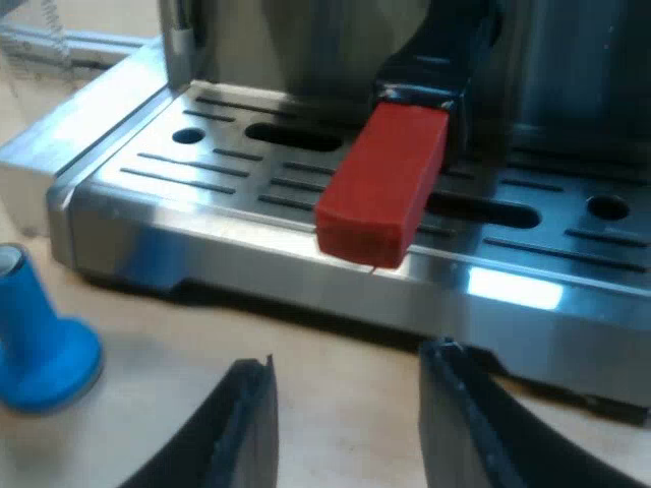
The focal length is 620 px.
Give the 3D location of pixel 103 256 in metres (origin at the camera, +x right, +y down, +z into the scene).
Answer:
(-0.118, 0.001, 0.318)

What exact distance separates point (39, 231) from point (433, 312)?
0.25m

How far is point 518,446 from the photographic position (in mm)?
81

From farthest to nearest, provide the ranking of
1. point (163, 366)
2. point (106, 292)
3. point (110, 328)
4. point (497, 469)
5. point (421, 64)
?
point (106, 292) > point (110, 328) > point (163, 366) > point (421, 64) > point (497, 469)

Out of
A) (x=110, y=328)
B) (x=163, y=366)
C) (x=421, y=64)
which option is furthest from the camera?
(x=110, y=328)

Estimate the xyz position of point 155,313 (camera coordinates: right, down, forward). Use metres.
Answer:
(-0.094, 0.031, 0.326)

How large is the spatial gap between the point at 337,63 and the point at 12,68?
0.23 metres

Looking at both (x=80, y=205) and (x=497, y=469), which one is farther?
(x=80, y=205)

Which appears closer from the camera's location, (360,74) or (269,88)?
(360,74)

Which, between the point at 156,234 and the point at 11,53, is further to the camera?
the point at 11,53

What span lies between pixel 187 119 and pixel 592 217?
8.89 inches

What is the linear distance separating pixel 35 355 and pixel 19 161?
0.13 metres

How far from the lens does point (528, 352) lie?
25.9 cm

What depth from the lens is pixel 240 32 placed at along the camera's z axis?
36.3 cm

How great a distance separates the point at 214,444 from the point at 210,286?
8.62 inches

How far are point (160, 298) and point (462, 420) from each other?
26.6 centimetres

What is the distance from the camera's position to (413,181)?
14.1cm

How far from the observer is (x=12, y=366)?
0.904 feet

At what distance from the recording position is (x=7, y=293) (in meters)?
0.25

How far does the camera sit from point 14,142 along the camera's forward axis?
36.1cm

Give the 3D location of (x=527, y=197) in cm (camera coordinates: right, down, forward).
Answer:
(9.1, -2.7, 29.5)

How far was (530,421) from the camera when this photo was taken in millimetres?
88

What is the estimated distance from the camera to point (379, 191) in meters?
0.14
